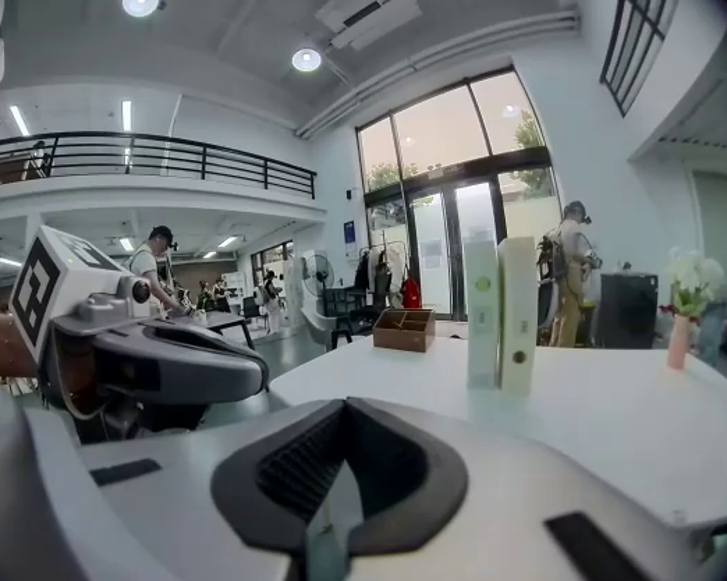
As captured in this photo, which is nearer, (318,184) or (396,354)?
(396,354)

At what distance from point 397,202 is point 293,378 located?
412.5 cm

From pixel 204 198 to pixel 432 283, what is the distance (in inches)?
168.55

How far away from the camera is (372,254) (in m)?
3.923

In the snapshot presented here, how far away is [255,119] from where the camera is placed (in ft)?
11.577

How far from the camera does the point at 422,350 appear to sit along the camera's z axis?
0.665m

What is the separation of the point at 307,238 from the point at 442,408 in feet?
17.860

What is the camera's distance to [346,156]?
14.028 feet

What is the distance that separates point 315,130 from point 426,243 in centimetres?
383.1

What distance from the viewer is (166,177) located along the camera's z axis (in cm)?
214.4

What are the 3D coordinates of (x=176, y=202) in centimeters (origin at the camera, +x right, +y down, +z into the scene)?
(-287.3, -139.5, 237.8)

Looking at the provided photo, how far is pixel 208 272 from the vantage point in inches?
247.55

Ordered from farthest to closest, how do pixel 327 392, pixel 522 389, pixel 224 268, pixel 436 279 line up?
pixel 224 268
pixel 436 279
pixel 327 392
pixel 522 389

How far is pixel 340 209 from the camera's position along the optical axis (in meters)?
4.546

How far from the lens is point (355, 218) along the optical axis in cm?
432.9

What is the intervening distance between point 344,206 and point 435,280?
2.502 metres

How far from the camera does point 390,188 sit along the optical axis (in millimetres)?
3985

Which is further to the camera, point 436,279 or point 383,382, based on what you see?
point 436,279

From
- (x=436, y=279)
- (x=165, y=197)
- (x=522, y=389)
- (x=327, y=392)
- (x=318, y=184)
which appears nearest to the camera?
(x=522, y=389)

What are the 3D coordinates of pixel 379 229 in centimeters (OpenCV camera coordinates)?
(35.1, -130.6, 437.6)

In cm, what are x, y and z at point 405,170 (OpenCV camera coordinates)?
(86.9, -235.6, 380.7)

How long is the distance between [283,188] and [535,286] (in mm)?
4919

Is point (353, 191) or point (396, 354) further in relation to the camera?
point (353, 191)
